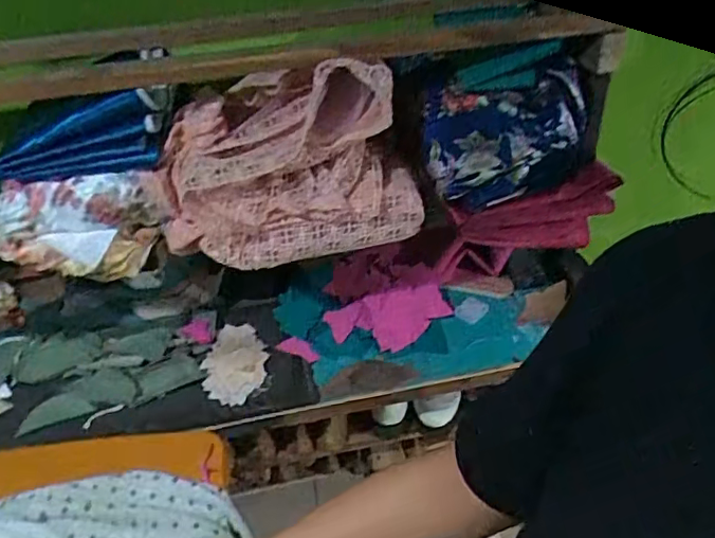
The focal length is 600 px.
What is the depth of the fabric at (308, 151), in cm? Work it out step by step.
Opposite edges: (162, 166), (407, 166)
Actual size ≈ 31.1 cm
Size in pixels = 407 − 162 = 245 px
Depth = focal length × actual size / size in pixels = 600 × 31.1 / 245 = 76.2 cm
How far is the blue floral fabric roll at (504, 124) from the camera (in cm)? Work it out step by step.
Opposite edges: (424, 154), (587, 118)
Actual size ≈ 21.5 cm
Size in pixels = √((587 − 424)² + (154 − 118)²) = 167 px
Depth = focal length × actual size / size in pixels = 600 × 21.5 / 167 = 77.2 cm
